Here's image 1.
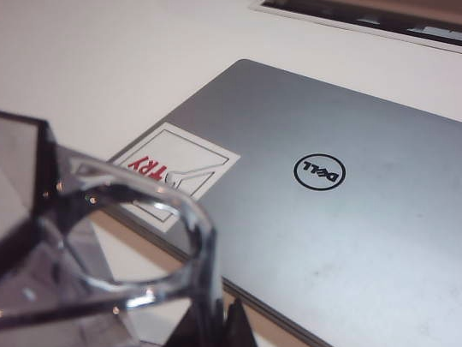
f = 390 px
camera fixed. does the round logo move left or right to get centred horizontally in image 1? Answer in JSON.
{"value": "left"}

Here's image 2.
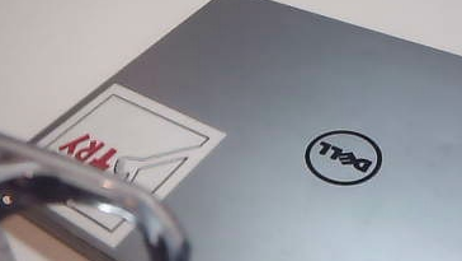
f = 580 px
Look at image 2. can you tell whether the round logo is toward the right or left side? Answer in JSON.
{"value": "right"}

